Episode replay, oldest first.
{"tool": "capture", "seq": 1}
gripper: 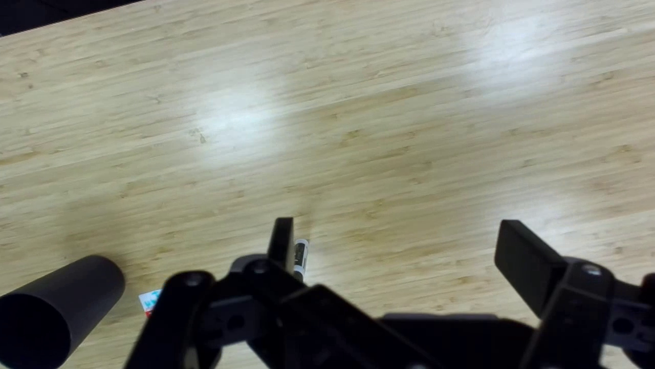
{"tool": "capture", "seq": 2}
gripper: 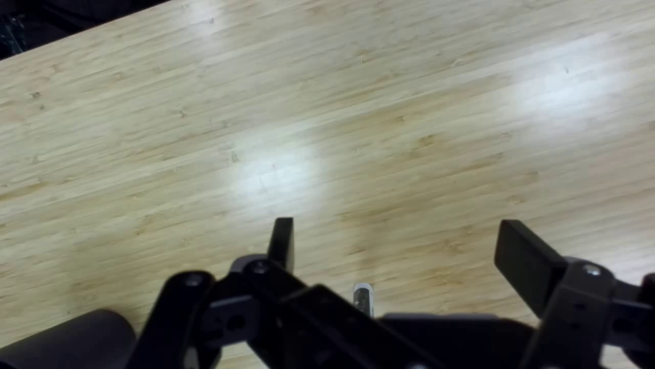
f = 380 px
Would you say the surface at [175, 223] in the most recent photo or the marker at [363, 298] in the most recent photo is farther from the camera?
The surface at [175, 223] in the most recent photo.
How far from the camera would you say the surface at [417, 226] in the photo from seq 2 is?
33.3 cm.
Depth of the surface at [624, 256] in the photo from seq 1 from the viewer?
45.8 cm.
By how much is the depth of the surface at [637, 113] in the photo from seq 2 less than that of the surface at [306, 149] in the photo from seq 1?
12.9 cm.
